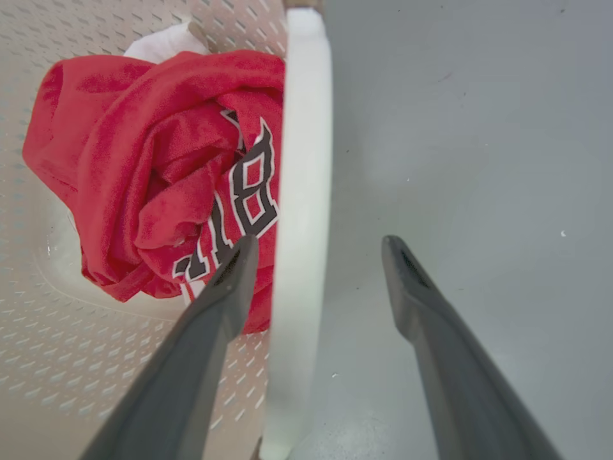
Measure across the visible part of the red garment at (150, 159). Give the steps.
Real size ≈ 14.2 cm
Endpoints: (145, 291), (155, 65)
Apparent size = √((155 - 145)² + (291 - 65)²) = 226 px
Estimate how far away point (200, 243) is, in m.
0.185
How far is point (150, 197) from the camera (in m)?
0.182
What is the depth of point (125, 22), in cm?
20.9
